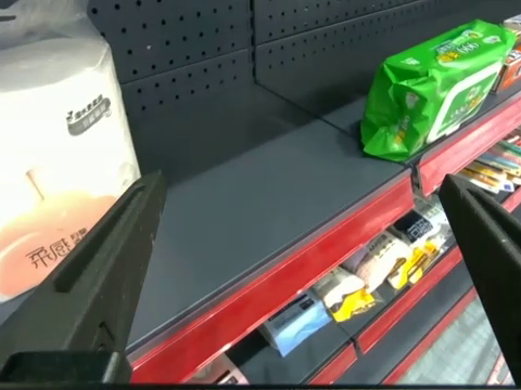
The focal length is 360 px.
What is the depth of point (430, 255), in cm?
78.2
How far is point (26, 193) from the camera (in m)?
0.260
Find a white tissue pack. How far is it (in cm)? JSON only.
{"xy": [36, 168], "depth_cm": 25.3}
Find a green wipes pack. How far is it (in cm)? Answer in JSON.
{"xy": [434, 80], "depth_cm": 33.8}
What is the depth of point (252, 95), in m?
0.541
